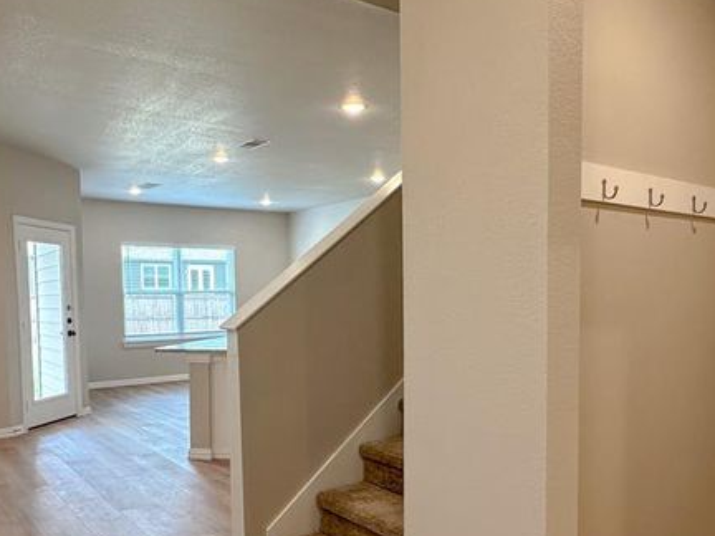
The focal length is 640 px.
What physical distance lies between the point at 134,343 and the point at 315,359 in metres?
6.81

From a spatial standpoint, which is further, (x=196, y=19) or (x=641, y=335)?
(x=196, y=19)

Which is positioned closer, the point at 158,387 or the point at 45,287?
the point at 45,287

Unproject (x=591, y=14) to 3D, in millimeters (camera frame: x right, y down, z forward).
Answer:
(756, -806, 2139)

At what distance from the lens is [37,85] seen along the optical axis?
13.4 feet

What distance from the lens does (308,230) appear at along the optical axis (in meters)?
9.87

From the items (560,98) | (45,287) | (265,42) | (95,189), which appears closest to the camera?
(560,98)

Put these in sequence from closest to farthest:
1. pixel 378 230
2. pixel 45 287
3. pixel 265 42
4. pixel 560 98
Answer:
pixel 560 98, pixel 378 230, pixel 265 42, pixel 45 287

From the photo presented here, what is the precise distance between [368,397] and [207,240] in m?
7.16

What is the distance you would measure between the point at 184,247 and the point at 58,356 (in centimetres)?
335

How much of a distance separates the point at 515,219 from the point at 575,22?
17.6 inches

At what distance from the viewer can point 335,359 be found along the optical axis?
2.72 metres

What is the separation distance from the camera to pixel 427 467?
66.7 inches

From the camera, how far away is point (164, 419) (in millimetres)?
6248

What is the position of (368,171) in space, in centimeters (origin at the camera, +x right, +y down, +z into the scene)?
(12, -100, 695)

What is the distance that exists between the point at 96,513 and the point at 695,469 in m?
3.07

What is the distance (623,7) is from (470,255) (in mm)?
1239

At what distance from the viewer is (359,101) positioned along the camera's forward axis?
14.9 ft

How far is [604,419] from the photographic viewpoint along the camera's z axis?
2.15 m

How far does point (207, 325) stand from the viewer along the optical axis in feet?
31.8

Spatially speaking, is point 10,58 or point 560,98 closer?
point 560,98

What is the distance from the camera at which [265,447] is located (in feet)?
8.32

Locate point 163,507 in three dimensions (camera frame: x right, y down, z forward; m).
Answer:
(-1.13, 1.39, 3.59)
